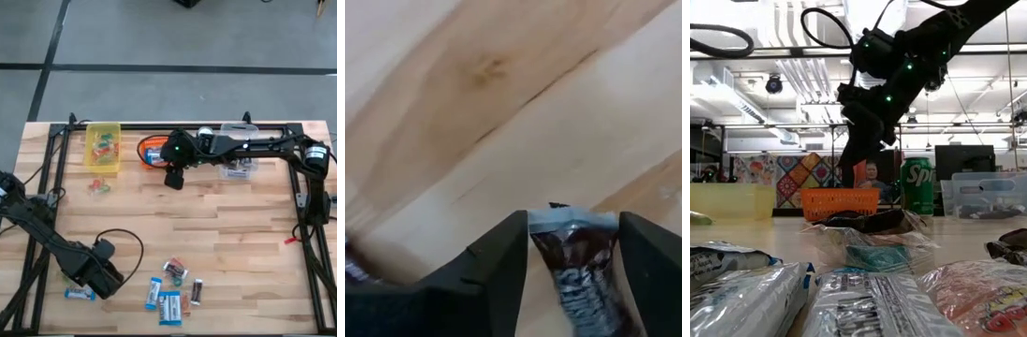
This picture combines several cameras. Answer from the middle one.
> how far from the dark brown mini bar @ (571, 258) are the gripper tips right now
1.2 centimetres.
